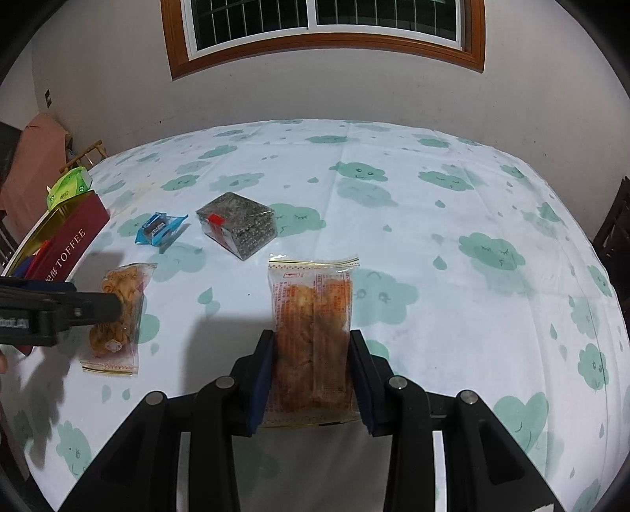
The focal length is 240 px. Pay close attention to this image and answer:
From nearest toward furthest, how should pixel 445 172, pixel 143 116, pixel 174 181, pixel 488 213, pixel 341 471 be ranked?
pixel 341 471 → pixel 488 213 → pixel 445 172 → pixel 174 181 → pixel 143 116

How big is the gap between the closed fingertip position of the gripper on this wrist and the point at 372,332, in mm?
34

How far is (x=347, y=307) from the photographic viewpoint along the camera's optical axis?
119 mm

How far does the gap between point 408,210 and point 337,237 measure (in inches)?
3.06

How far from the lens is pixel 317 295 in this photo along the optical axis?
0.403 ft

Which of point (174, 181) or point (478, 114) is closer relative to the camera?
point (174, 181)

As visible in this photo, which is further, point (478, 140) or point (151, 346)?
point (478, 140)

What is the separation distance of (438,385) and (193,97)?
1.46m

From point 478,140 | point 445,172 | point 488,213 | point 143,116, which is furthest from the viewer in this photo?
point 143,116

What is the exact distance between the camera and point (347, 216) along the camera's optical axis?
19.9 centimetres

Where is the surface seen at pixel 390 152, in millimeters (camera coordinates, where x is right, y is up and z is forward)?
(110, 167, 293)

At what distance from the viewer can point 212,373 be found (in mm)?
119

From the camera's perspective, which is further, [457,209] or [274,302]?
[457,209]

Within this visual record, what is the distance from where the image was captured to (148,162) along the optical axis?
14.98 inches

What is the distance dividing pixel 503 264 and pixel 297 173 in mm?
227

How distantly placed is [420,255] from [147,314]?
0.20 metres

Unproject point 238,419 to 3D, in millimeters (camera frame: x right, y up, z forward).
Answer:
(-22, -45, 62)

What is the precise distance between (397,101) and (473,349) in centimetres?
109.6

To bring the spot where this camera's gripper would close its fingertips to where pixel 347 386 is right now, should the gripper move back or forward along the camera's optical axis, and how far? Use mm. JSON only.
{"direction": "back", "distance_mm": 29}

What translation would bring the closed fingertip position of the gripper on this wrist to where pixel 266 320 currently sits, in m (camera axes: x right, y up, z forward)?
(-0.027, 0.008, 0.011)

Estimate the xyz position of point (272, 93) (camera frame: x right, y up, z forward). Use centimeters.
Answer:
(-17.5, 83.4, 89.1)

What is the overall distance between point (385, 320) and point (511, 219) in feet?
0.67

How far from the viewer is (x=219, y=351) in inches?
5.03

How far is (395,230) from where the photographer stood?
0.18 m

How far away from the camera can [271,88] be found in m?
0.87

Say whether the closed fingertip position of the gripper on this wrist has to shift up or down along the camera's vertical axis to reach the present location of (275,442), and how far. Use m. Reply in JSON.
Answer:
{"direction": "down", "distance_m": 0.045}

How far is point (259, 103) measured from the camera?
0.94 metres
